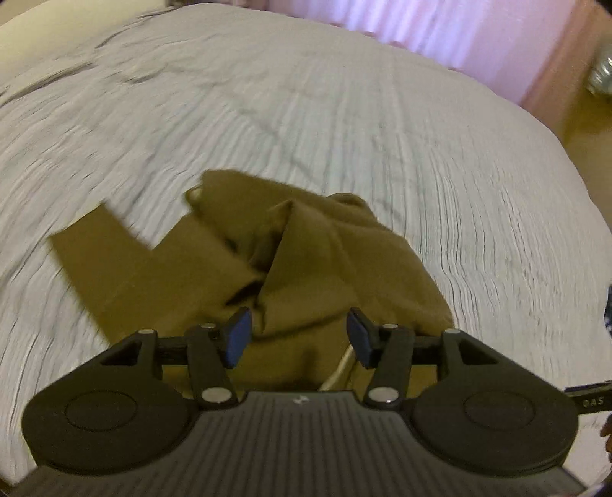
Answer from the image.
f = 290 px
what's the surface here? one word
Bed

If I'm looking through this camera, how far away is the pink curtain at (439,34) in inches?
48.5 in

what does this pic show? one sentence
A two-fingered black gripper is positioned at a rumpled olive-brown piece of clothing on a light ribbed bedspread.

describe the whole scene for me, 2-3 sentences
A crumpled olive-brown garment lies on a bed with a pale, ribbed cover. The black gripper is in the foreground at the bottom, with its two blue-tipped fingers over the near edge of the garment. A sheer pinkish-purple curtain hangs behind the bed, and part of a hand and a dark device show at the right edge.

